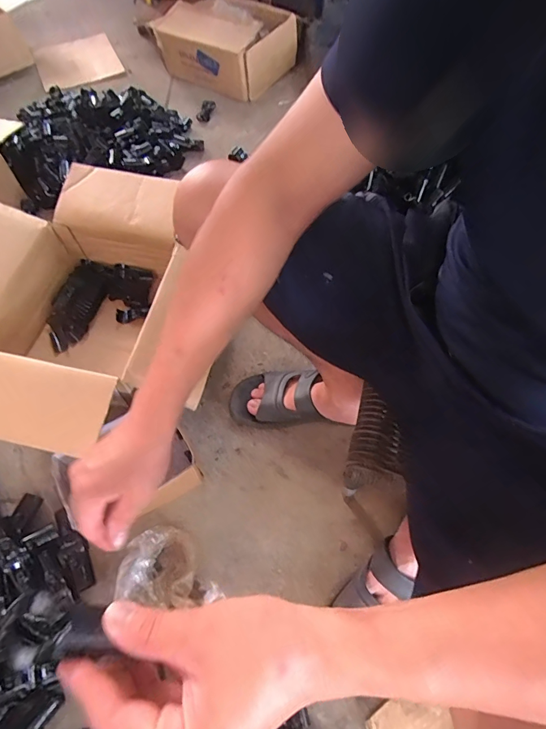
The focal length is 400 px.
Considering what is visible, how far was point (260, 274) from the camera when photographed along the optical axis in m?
0.398

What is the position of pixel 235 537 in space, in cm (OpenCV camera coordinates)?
(-6.0, 28.1, 65.9)

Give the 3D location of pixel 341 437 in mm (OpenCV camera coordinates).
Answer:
(125, 134, 745)

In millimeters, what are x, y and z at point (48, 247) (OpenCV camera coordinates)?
(-463, -242, 837)

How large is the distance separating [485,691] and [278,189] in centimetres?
37.6

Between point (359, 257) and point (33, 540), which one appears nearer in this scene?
point (359, 257)

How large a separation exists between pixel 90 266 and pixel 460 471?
2.735 feet

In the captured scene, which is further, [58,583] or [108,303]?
[108,303]

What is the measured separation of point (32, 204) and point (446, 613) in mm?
1192

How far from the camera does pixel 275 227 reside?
0.376 metres

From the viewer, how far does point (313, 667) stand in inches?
8.86

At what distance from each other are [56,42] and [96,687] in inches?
81.10

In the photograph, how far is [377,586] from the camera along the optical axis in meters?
0.590

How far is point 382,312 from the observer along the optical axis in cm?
48.9

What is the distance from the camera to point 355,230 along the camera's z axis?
0.488 meters

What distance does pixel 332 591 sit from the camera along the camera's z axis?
0.618 meters

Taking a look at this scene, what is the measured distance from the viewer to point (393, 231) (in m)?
0.496

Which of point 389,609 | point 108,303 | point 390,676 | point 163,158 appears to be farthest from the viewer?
point 163,158

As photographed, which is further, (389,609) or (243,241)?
(243,241)

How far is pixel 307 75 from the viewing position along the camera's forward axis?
56.61 inches

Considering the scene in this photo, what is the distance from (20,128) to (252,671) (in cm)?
129.1

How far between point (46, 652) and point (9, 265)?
66.4 centimetres

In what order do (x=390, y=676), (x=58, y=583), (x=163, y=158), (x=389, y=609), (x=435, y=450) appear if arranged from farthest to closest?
(x=163, y=158), (x=58, y=583), (x=435, y=450), (x=389, y=609), (x=390, y=676)
